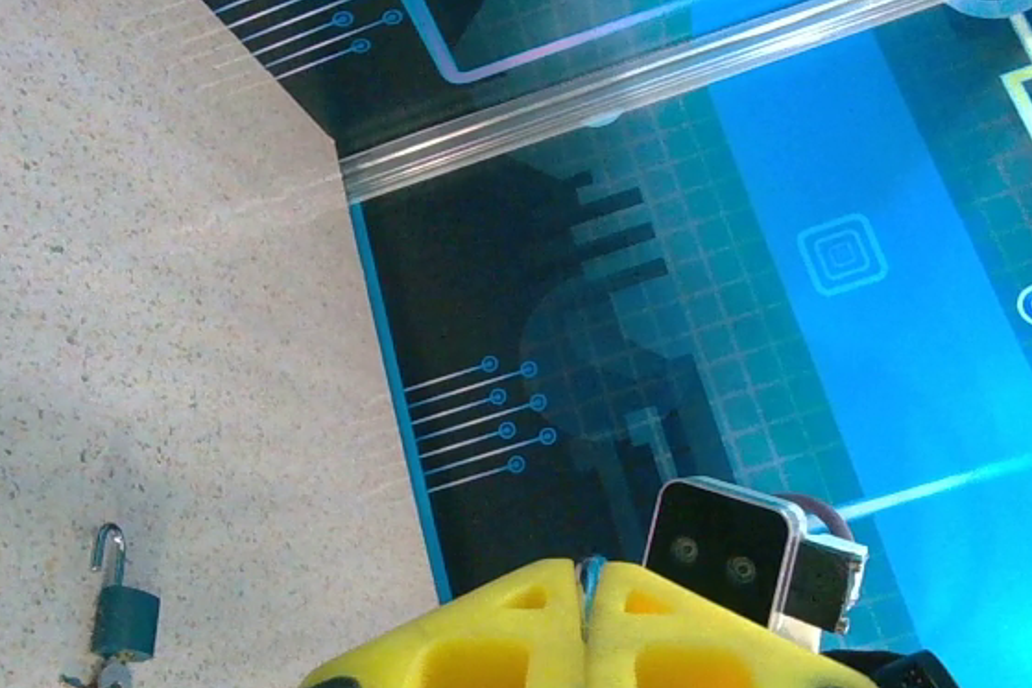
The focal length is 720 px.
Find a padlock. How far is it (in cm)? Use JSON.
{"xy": [128, 611], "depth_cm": 28.4}
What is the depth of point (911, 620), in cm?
65.4
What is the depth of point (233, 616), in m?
0.36
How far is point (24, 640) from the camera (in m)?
0.25
